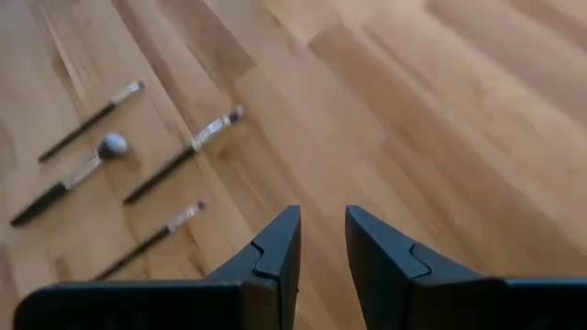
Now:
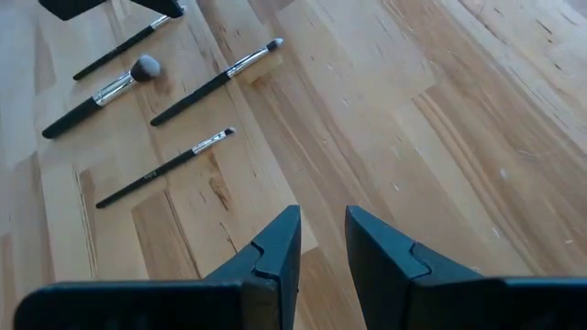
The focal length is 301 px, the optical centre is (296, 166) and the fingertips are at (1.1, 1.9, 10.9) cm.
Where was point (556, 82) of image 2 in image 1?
[490, 130]
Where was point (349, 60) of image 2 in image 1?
[308, 125]
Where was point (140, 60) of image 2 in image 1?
[106, 137]
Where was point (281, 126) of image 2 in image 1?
[251, 196]
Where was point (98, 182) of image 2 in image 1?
[74, 269]
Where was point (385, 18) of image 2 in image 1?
[335, 81]
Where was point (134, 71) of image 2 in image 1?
[100, 149]
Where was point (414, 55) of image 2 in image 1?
[364, 113]
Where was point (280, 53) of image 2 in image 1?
[242, 123]
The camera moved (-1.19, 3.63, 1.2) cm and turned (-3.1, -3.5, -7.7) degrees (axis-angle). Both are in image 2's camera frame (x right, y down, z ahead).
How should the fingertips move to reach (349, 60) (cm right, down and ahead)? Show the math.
Match in image 1: (308, 125)
Lens distortion: small
Corrected for the turn = (308, 125) rotated by (3.1, 3.5, 7.7) degrees = (333, 111)
Shift in y = 111 - 60 = 51 px
Pixels from centre = 111 - 166 = -55 px
Depth = (focal length * move down - pixels from centre * move ahead) / shift = (301 * 3.63 - (-55) * 1.2) / 51 = (1092.63 - (-66)) / 51 = 1158.63 / 51 = 22.7 cm
Right of the camera = (x - centre x) * depth / focal length = (349 - 296) * 22.7 / 301 = 4.0 cm
Down from the camera = (y - centre y) * depth / focal length = (60 - 166) * 22.7 / 301 = -8.0 cm
Offset = (right, down, depth) - fingertips = (4.0, -8.0, 22.7) - (1.1, 1.9, 10.9) = (2.9, -9.9, 11.8) cm
Between the fingers? no
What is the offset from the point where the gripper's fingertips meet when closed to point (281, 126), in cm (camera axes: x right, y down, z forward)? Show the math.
Match in image 1: (251, 196)
Lens distortion: small
Corrected for the turn = (251, 196) rotated by (3.1, 3.5, 7.7) degrees = (267, 175)
Shift in y = 175 - 126 = 49 px
Pixels from centre = 175 - 166 = 9 px
Depth = (focal length * move down - pixels from centre * move ahead) / shift = (301 * 3.63 - 9 * 1.2) / 49 = (1092.63 - 10.8) / 49 = 1081.83 / 49 = 22.1 cm
Right of the camera = (x - centre x) * depth / focal length = (281 - 296) * 22.1 / 301 = -1.1 cm
Down from the camera = (y - centre y) * depth / focal length = (126 - 166) * 22.1 / 301 = -2.9 cm
Offset = (right, down, depth) - fingertips = (-1.1, -2.9, 22.1) - (1.1, 1.9, 10.9) = (-2.2, -4.8, 11.2) cm
Between the fingers? no
